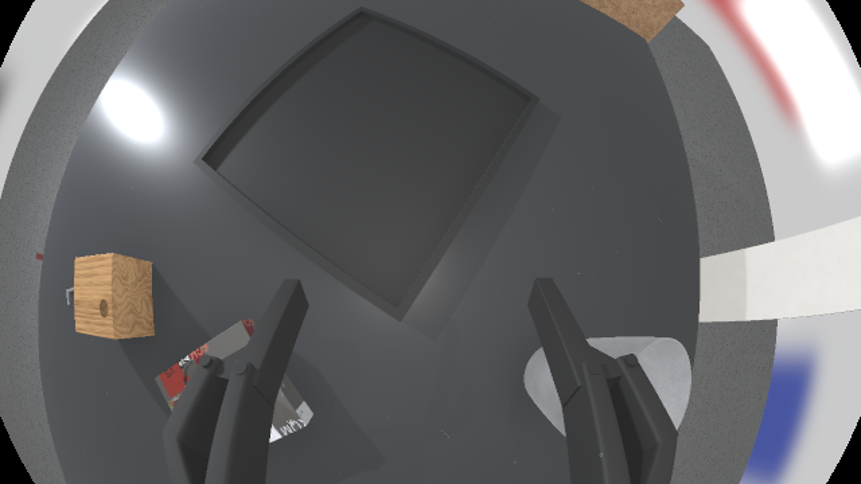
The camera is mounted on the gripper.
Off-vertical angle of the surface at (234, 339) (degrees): 90
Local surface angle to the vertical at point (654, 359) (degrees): 4
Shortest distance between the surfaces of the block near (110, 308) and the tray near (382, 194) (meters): 0.11
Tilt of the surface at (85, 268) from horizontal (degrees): 0
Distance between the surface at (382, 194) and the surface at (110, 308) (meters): 0.28
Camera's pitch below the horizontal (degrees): 76
